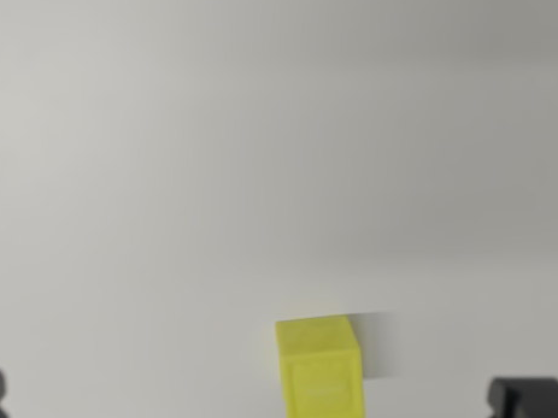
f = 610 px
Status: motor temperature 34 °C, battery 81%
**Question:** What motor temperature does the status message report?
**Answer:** The motor temperature is 34 °C.

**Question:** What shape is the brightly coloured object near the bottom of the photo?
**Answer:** A box-like block

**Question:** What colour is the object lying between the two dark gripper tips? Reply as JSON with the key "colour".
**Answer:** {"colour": "yellow"}

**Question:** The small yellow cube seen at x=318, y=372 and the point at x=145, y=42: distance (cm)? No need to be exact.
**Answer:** 25 centimetres

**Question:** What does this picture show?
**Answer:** A yellow block sits on a plain pale grey surface, with dark gripper tips just visible at the lower edges.

